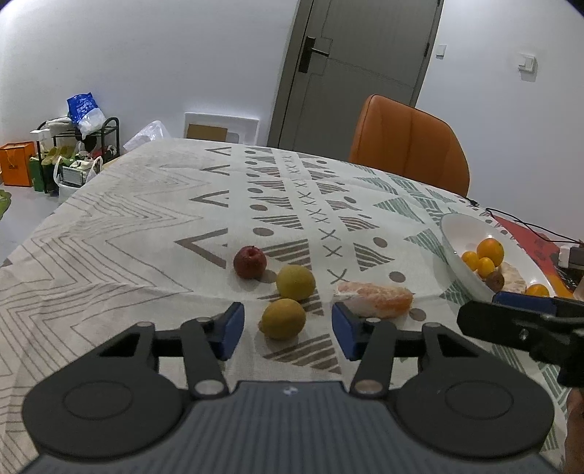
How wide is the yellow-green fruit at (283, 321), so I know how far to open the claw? around 26 mm
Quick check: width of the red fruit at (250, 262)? around 25 mm
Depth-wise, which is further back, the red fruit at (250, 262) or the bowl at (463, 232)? the bowl
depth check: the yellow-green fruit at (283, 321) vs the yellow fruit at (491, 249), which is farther the yellow fruit
